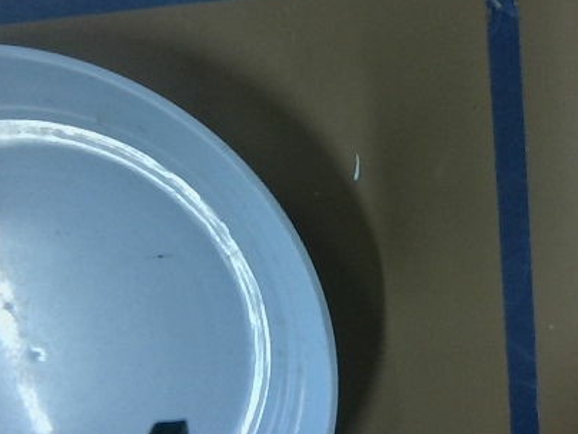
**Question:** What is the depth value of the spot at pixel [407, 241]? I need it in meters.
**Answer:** About 0.214m.

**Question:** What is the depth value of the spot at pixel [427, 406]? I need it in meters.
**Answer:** About 0.226m.

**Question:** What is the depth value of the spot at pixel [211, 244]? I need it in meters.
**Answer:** About 0.212m.

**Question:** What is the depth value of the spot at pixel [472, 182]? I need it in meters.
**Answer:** About 0.208m.

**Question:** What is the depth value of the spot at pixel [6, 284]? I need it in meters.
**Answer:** About 0.222m.

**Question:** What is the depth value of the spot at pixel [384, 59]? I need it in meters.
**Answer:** About 0.201m.

